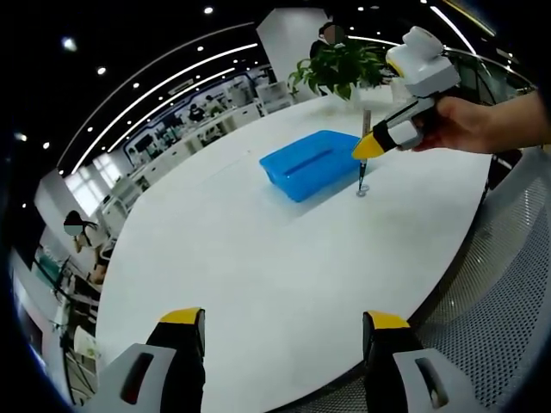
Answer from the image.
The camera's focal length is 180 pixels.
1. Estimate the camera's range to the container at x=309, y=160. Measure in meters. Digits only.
0.368
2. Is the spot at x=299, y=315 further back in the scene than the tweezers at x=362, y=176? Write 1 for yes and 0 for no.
0
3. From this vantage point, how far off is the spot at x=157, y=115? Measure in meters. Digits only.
3.569
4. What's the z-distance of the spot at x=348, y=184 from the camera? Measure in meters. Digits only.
0.285
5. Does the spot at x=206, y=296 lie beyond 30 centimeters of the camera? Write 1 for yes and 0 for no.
0
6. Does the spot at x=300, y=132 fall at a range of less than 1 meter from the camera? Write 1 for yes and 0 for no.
1
